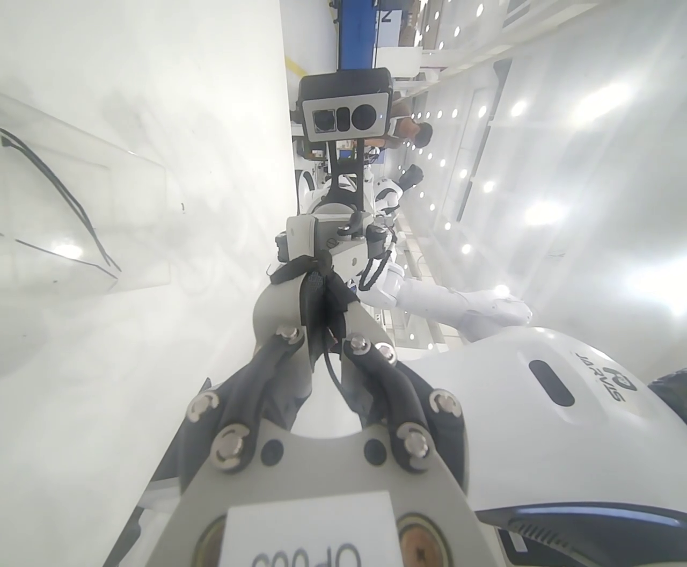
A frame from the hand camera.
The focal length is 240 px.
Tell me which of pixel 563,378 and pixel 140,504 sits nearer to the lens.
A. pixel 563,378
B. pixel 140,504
B
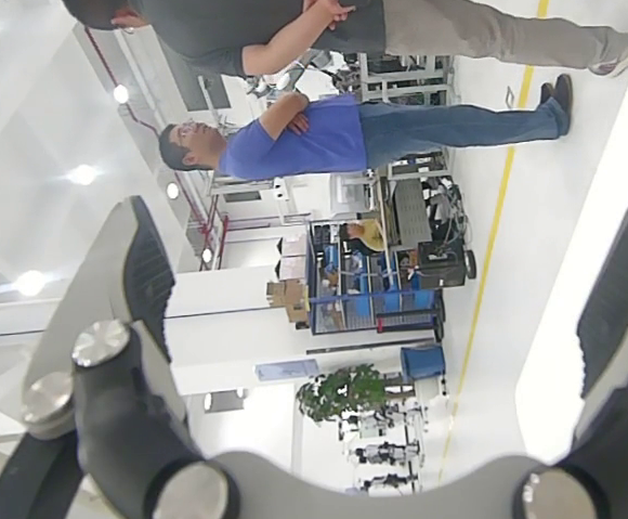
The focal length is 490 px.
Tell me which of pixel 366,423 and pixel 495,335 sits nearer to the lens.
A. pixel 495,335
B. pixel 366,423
A
